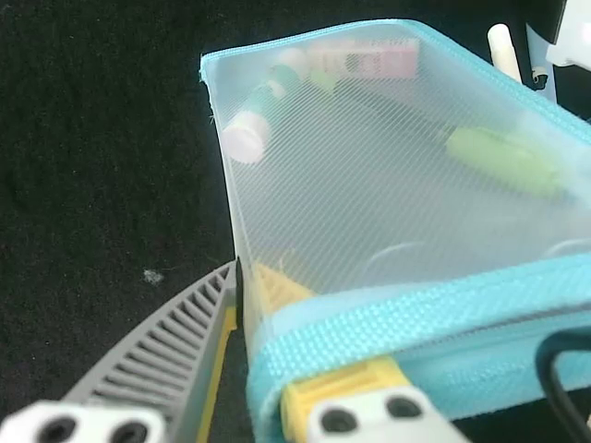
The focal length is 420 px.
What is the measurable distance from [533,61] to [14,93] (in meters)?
0.40

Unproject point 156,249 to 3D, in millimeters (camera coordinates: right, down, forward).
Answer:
(-105, 21, 316)

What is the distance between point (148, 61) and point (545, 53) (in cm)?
29.5

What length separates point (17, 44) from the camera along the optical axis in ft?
1.11

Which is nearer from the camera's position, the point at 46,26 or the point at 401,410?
the point at 401,410

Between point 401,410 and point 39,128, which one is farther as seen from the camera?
point 39,128

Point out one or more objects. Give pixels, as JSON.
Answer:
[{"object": "pouch", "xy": [369, 212]}]

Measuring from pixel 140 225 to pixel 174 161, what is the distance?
0.06 meters

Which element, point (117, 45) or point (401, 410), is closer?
point (401, 410)

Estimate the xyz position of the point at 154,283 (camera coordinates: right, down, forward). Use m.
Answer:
(-0.105, 0.046, 0.313)

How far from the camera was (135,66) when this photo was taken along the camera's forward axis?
0.33 m

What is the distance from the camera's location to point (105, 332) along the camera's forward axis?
0.31 metres

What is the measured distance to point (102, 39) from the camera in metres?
0.34

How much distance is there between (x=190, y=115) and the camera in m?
0.32

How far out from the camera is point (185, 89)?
0.33 meters

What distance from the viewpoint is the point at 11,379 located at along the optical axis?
31.6cm

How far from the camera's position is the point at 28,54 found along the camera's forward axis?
13.33 inches

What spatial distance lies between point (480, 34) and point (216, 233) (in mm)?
245
